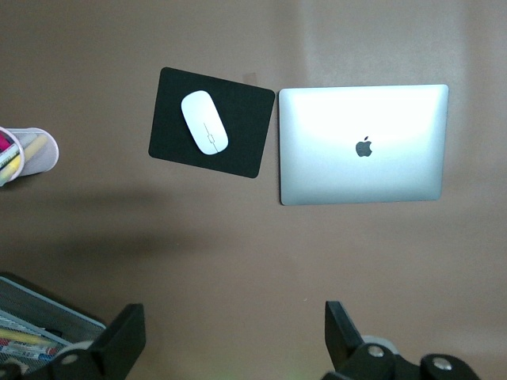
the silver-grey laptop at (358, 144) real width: 8.2 inches.
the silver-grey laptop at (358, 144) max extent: 11.8 inches.
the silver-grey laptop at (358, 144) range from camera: 21.8 inches.
